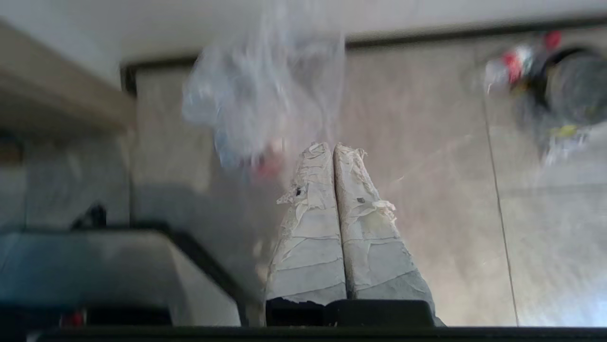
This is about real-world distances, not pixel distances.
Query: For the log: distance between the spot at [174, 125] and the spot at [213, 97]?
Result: 28.4 cm.
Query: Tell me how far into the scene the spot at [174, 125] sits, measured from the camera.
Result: 71.6 cm.
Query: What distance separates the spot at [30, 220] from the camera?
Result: 70.1 cm.
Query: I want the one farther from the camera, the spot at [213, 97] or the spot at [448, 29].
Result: The spot at [448, 29].
